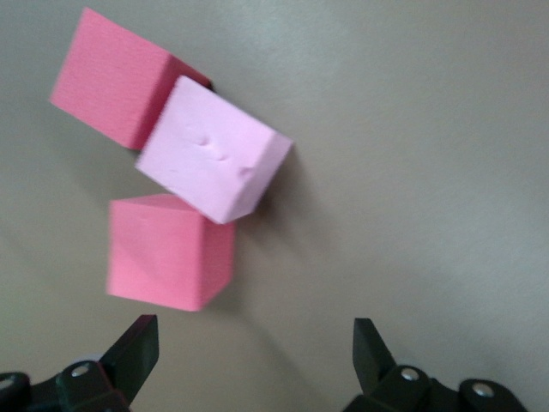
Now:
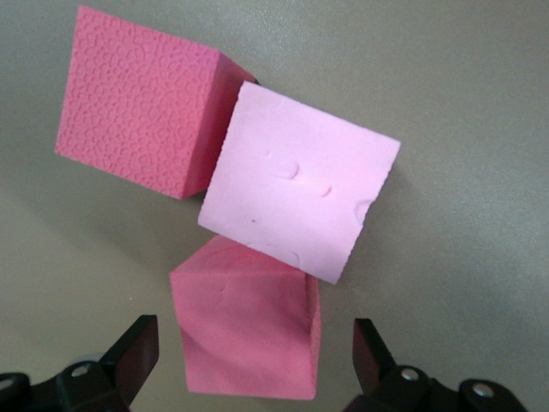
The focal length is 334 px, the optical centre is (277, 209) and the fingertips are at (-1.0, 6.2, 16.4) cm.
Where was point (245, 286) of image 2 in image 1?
[159, 218]
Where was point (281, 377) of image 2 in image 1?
[174, 290]
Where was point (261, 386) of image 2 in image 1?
[159, 296]
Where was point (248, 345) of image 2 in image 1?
[155, 262]
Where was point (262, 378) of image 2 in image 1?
[161, 289]
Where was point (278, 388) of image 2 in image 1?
[170, 298]
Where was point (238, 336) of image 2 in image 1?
[150, 253]
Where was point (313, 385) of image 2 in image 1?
[199, 301]
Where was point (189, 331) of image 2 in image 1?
[117, 245]
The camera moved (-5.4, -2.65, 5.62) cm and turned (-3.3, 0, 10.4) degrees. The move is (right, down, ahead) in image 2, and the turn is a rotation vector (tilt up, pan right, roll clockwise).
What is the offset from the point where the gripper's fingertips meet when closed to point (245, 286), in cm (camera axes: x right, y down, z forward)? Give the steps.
In image 1: (159, 218)
Lens distortion: small
With the camera's turn undone = (159, 218) rotated by (3.3, 0, -10.4) degrees = (161, 220)
Parallax in x = 161 - 245 = -84 px
Pixels from centre = 161 - 277 = -116 px
Depth = (focal length · move right - pixels from centre · move ahead) / parallax = (334 · (-5.4) - (-116) · 5.62) / (-84) = (-1803.6 - (-651.92)) / (-84) = -1151.68 / (-84) = 13.7 cm
Right of the camera = (x - centre x) · depth / focal length = (245 - 277) · 13.7 / 334 = -1.3 cm
Down from the camera = (y - centre y) · depth / focal length = (286 - 209) · 13.7 / 334 = 3.2 cm
Offset = (right, down, depth) - fingertips = (-1.3, 3.2, 13.7) - (-1.0, 6.2, 16.4) = (-0.3, -3.0, -2.7) cm
If I closed now, would that point be between the fingertips? no
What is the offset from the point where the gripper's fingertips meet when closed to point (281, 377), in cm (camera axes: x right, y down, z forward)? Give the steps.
In image 1: (174, 290)
Lens distortion: small
With the camera's turn undone = (174, 290) rotated by (3.3, 0, -10.4) degrees = (190, 287)
Parallax in x = 190 - 281 = -91 px
Pixels from centre = 190 - 277 = -87 px
Depth = (focal length · move right - pixels from centre · move ahead) / parallax = (334 · (-5.4) - (-87) · 5.62) / (-91) = (-1803.6 - (-488.94)) / (-91) = -1314.66 / (-91) = 14.4 cm
Right of the camera = (x - centre x) · depth / focal length = (281 - 277) · 14.4 / 334 = 0.2 cm
Down from the camera = (y - centre y) · depth / focal length = (377 - 209) · 14.4 / 334 = 7.2 cm
Offset = (right, down, depth) - fingertips = (0.2, 7.2, 14.4) - (-1.0, 6.2, 16.4) = (1.2, 1.0, -2.0) cm
If I closed now, would that point be between the fingertips? yes
